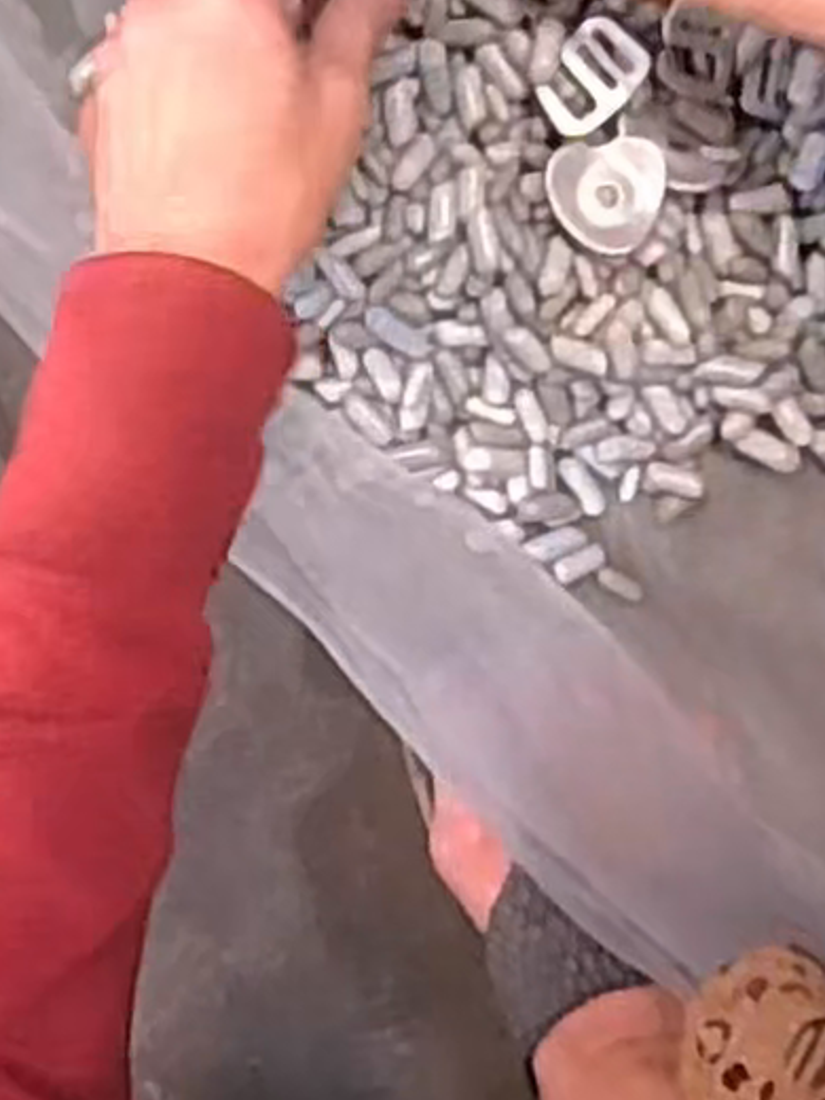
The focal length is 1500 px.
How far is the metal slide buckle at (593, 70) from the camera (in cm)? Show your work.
Edge pixels: (636, 39), (551, 129)
Real span: about 3.6 cm
Span in the image = sqrt((636 - 551)^2 + (129 - 39)^2) = 124 px
Distance from the camera = focal length * real span / span in the image = 1500 * 3.6 / 124 = 43.5 cm
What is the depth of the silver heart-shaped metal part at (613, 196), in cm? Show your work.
Edge pixels: (544, 188), (666, 188)
Real span: about 3.6 cm
Span in the image = 666 - 544 = 122 px
Distance from the camera = focal length * real span / span in the image = 1500 * 3.6 / 122 = 44.3 cm
